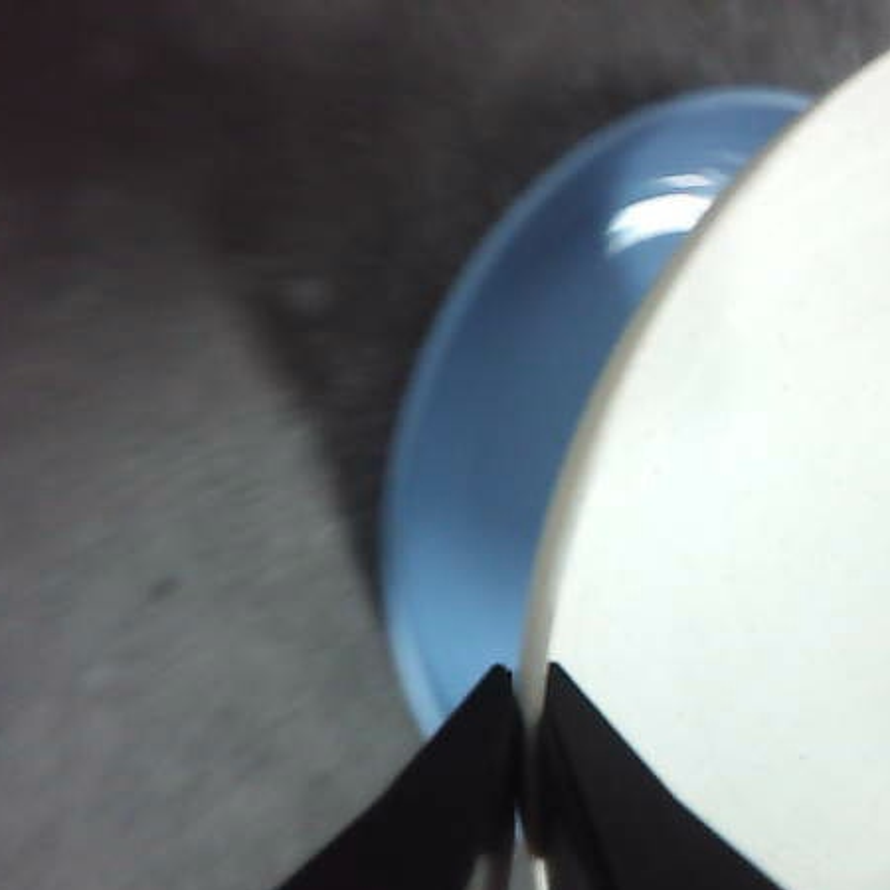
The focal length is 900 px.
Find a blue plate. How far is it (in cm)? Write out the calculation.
Pixel: (515, 414)
Edges: (391, 653), (680, 97)
Size in the image = √((680 - 391)² + (653 - 97)²) = 627 px
Actual size ≈ 15.0 cm
Distance from the camera = focal length · actual size / size in the image = 900 · 15.0 / 627 = 21.5 cm
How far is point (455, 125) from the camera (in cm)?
20.9
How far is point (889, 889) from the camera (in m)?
0.187
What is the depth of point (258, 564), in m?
0.205
